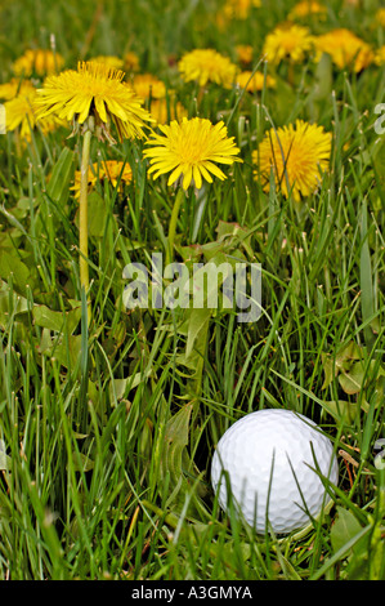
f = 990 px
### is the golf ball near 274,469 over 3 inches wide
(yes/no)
No

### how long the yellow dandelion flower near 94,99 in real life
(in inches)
1.6

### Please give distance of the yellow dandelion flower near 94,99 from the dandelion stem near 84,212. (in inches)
1.7

